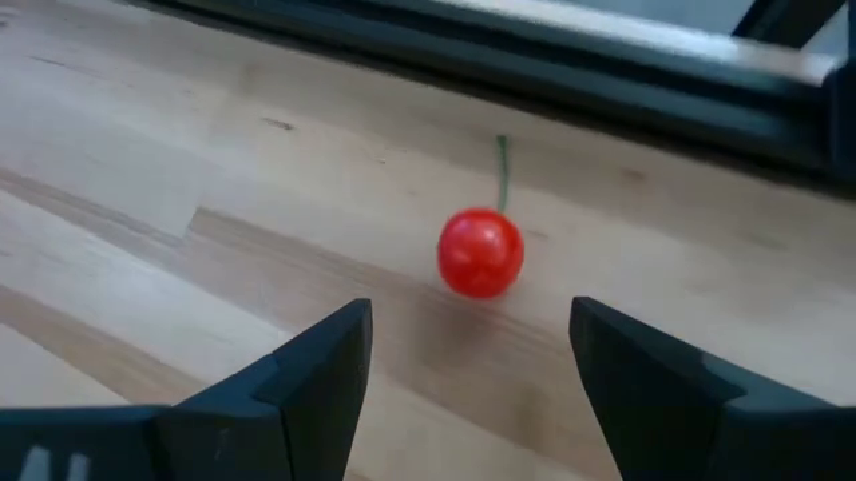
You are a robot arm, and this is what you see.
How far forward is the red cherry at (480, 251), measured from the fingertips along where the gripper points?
~1.3 centimeters.

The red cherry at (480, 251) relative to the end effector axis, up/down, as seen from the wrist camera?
Up: 1.2 centimeters.

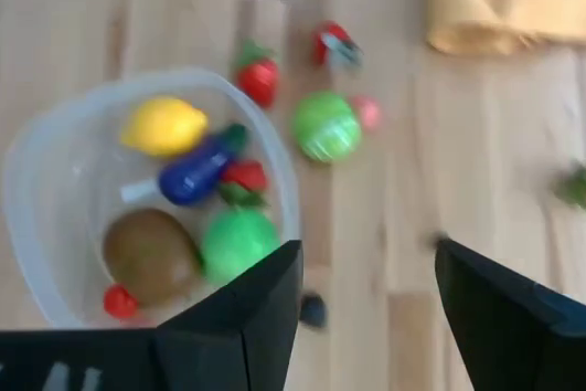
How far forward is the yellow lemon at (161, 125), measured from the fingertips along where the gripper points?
~14.7 centimeters.

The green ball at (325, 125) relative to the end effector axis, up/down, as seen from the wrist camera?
Up: 1.2 centimeters.

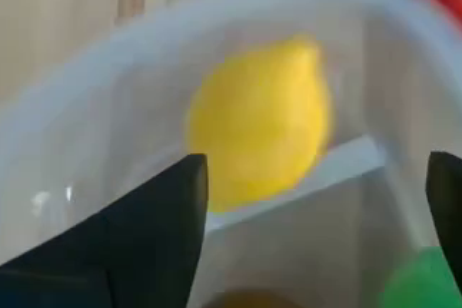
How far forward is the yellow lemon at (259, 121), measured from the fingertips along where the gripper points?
~2.3 centimeters.

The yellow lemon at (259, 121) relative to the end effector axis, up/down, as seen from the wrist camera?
Up: 0.3 centimeters.

